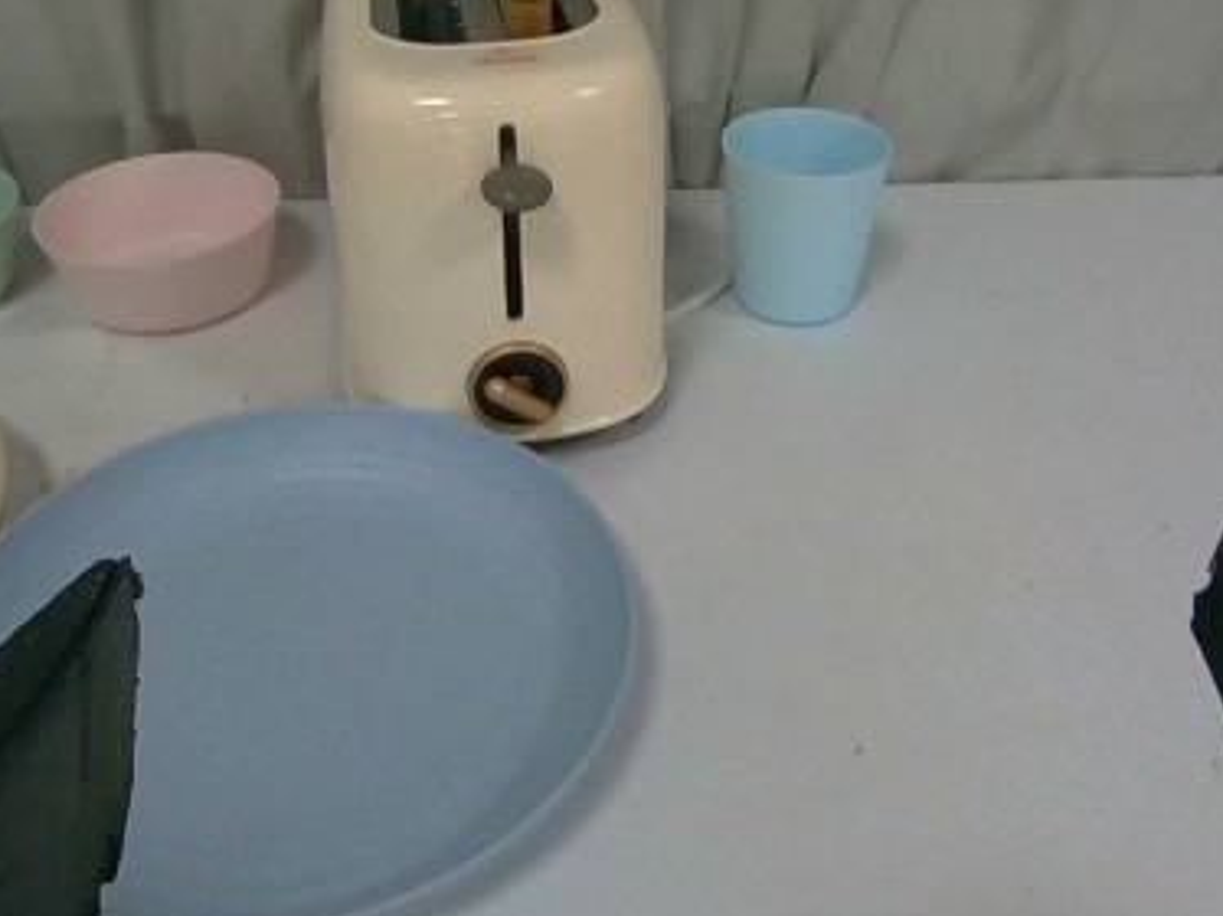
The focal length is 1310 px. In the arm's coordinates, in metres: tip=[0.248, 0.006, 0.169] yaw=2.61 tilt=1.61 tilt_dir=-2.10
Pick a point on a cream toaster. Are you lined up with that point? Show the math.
Cream toaster: at (498, 168)
Spot straight below the gripper: below the picture
Offset right in the picture ≈ -0.017 m
Offset up in the picture ≈ 0.340 m
Picture right, in the arm's axes = (cos(yaw), sin(yaw)) = (cos(2.61), sin(2.61)) = (-0.862, 0.507)
Picture up, in the arm's axes = (-sin(yaw), cos(yaw)) = (-0.507, -0.862)
Move = offset right × picture right + offset up × picture up = -0.017 × (-0.862, 0.507) + 0.340 × (-0.507, -0.862) = (-0.158, -0.302) m
Target = tip + move = (0.248, 0.006) + (-0.158, -0.302) = (0.090, -0.296) m
Length of the move = √((-0.158)² + (-0.302)²) = 0.341 m
Lined up (within 0.02 m)? 0.341 ≥ 0.02, so no
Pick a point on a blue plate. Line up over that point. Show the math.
Blue plate: at (384, 603)
Spot straight below the gripper: below the picture
Offset right in the picture ≈ -0.060 m
Offset up in the picture ≈ 0.274 m
Picture right, in the arm's axes = (cos(yaw), sin(yaw)) = (cos(2.61), sin(2.61)) = (-0.862, 0.507)
Picture up, in the arm's axes = (-sin(yaw), cos(yaw)) = (-0.507, -0.862)
Move = offset right × picture right + offset up × picture up = -0.060 × (-0.862, 0.507) + 0.274 × (-0.507, -0.862) = (-0.087, -0.267) m
Target = tip + move = (0.248, 0.006) + (-0.087, -0.267) = (0.161, -0.261) m
Length of the move = √((-0.087)² + (-0.267)²) = 0.281 m
Lined up before the move (within 0.02 m)? 0.281 ≥ 0.02, so no
